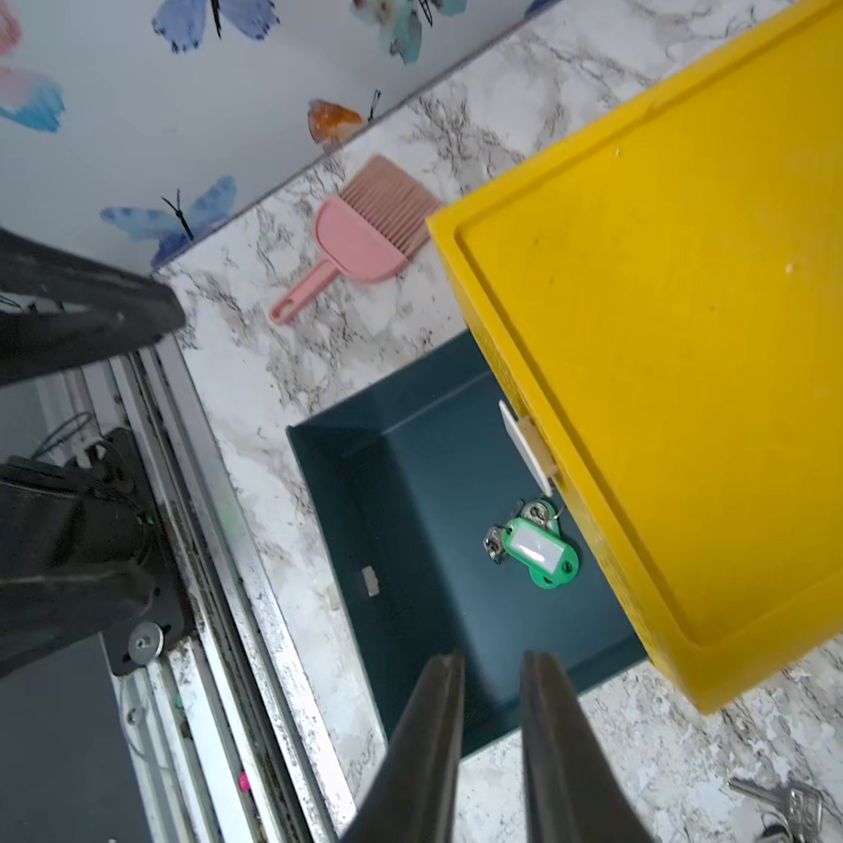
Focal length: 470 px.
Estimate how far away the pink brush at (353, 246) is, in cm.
46.2
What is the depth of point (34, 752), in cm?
37.6
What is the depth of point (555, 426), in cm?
15.5
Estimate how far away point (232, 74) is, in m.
0.471
